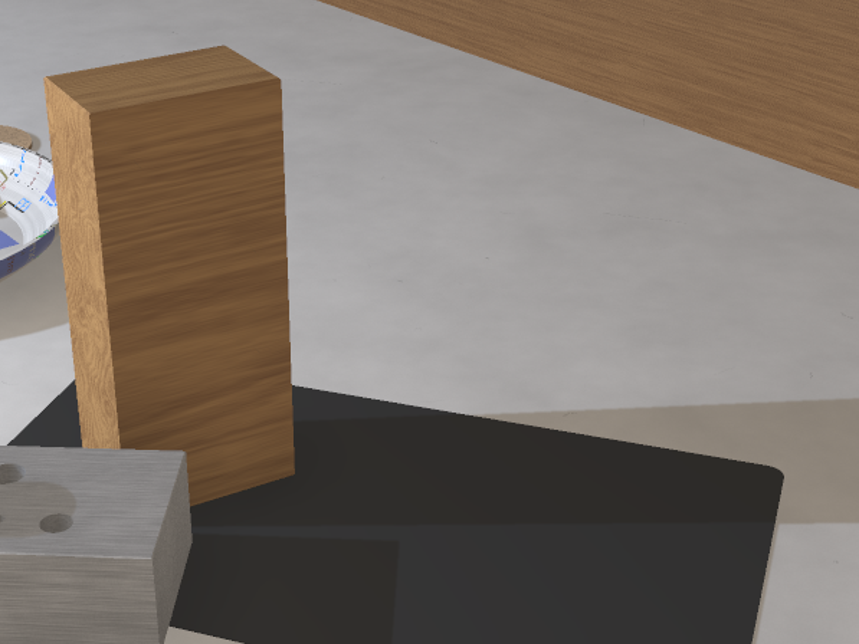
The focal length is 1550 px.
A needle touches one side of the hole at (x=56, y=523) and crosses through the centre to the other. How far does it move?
Approx. 0.014 meters.
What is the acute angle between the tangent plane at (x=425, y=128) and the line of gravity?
Approx. 90 deg.
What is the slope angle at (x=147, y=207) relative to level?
Approx. 90 deg.
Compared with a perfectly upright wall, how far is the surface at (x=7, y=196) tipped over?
Approx. 59 deg.
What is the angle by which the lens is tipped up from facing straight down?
Approx. 63 deg.
